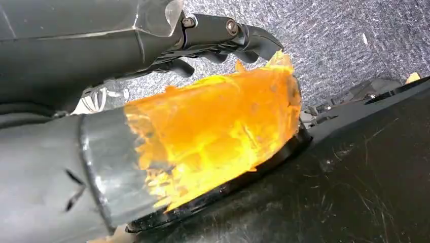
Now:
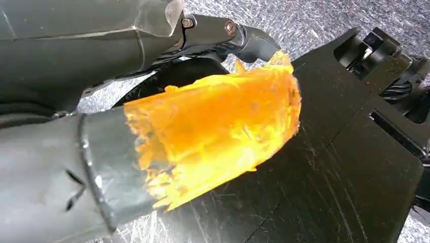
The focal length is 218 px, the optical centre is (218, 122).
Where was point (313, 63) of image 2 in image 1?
[406, 120]
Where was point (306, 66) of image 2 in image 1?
[398, 122]
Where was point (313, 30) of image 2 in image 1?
[364, 35]
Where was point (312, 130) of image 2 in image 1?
[391, 220]
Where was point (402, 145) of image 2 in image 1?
out of view
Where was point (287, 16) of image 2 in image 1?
[341, 9]
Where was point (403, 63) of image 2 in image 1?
out of view
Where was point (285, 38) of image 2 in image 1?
[330, 34]
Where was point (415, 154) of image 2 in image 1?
out of view
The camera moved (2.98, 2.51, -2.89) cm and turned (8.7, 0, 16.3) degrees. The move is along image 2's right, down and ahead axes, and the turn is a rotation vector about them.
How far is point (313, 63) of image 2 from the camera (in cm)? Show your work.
Match in image 1: (406, 120)
Lens distortion: small
Without the rotation = (406, 120) rotated by (-8.7, 0, -16.3) degrees = (401, 100)
Shift in x = 401 − 313 = 88 px
Pixels from centre = 401 − 218 = 183 px
Depth = (focal length × move right − pixels from centre × move ahead) / shift = (218 × 2.98 − 183 × (-2.89)) / 88 = (649.64 − (-528.87)) / 88 = 1178.51 / 88 = 13.4 cm
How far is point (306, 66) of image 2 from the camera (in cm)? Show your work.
Match in image 1: (398, 122)
Lens distortion: small
Without the rotation = (398, 122) rotated by (-8.7, 0, -16.3) degrees = (394, 104)
Shift in x = 394 − 306 = 88 px
Pixels from centre = 394 − 218 = 176 px
Depth = (focal length × move right − pixels from centre × move ahead) / shift = (218 × 2.98 − 176 × (-2.89)) / 88 = (649.64 − (-508.64)) / 88 = 1158.28 / 88 = 13.2 cm
